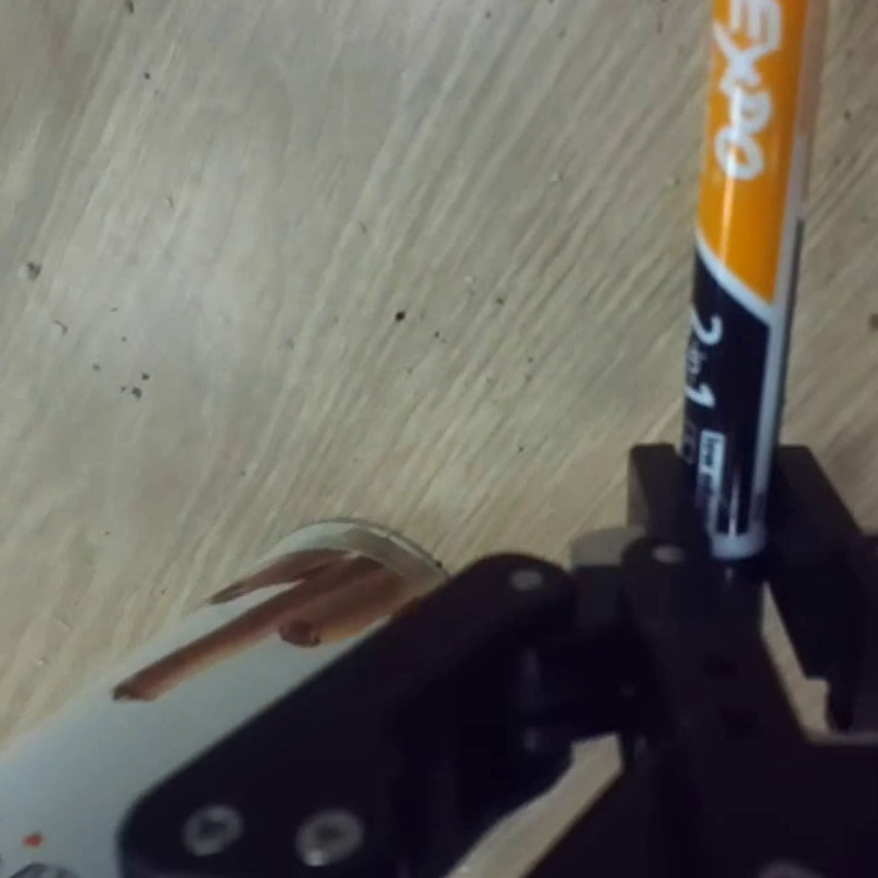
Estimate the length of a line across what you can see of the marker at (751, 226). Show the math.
True size ~ 1.4 cm
Edge pixels: (696, 221), (801, 232)
Size in the image = sqrt((801 - 696)**2 + (232 - 221)**2) = 106 px
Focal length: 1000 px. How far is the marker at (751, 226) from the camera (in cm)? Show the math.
Distance from the camera = focal length * true size / size in the image = 1000 * 1.4 / 106 = 13.2 cm
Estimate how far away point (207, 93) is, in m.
0.243
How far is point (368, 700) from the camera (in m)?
0.098
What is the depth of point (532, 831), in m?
0.272
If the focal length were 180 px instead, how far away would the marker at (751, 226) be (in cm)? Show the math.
Distance from the camera = focal length * true size / size in the image = 180 * 1.4 / 106 = 2.4 cm
